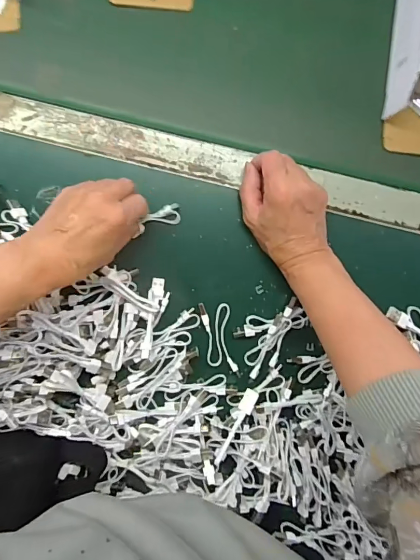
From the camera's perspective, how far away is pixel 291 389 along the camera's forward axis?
418 mm

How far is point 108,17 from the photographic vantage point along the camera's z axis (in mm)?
439

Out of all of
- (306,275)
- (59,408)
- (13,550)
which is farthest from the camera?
(59,408)

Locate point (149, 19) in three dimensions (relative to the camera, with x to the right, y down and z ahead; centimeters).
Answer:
(-7.4, -31.8, 45.7)

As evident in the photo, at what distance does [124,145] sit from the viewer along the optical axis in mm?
418

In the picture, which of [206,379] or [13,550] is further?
[206,379]

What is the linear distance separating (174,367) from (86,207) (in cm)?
17.9

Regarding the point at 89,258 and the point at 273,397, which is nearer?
the point at 89,258

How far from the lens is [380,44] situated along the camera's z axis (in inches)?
17.38

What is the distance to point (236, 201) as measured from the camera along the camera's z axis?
420 mm

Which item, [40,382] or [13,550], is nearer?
[13,550]

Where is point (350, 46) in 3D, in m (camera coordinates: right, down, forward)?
(0.168, -0.280, 0.457)

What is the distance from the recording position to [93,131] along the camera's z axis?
0.418 meters

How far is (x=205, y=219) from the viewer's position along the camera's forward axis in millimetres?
420

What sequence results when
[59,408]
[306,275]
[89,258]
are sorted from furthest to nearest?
[59,408] → [306,275] → [89,258]

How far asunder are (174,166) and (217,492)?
334 millimetres

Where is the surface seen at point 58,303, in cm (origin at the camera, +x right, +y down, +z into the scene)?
(-15.5, 2.3, 40.3)

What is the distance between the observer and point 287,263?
38.8cm

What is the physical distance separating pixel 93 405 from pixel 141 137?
0.922 ft

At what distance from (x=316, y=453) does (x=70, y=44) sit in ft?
1.720

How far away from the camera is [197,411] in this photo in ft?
1.361
